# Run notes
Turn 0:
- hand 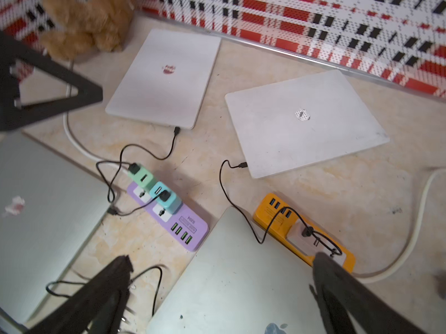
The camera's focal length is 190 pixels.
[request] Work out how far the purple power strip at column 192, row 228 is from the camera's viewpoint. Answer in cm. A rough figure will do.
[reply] 31
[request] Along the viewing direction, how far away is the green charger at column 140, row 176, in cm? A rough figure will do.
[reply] 29
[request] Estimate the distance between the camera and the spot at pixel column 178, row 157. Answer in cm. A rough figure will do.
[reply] 39
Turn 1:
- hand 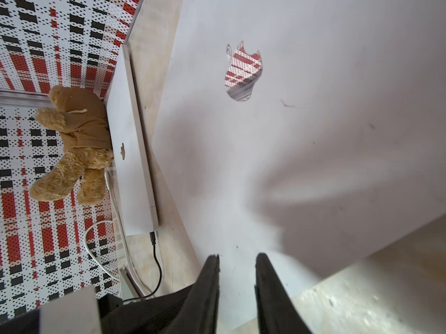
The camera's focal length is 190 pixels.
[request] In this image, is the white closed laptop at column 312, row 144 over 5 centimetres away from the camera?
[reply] yes
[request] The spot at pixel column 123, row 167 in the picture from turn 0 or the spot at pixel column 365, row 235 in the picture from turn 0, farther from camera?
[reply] spot at pixel column 123, row 167 in the picture from turn 0
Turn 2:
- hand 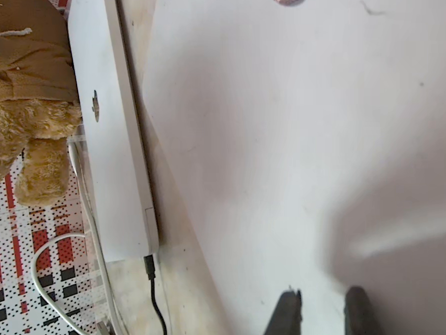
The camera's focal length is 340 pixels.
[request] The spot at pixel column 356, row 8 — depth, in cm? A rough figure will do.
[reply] 8
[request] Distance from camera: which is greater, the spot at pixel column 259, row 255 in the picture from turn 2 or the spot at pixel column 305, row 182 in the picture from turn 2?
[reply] spot at pixel column 259, row 255 in the picture from turn 2
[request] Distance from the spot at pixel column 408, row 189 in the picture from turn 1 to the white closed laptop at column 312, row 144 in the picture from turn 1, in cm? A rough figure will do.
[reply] 4
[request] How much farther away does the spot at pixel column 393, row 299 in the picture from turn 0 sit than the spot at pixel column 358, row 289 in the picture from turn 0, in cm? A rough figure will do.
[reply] 22
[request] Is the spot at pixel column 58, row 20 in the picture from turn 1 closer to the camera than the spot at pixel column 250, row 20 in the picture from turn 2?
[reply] no
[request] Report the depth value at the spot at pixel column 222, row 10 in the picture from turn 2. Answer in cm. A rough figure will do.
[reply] 15
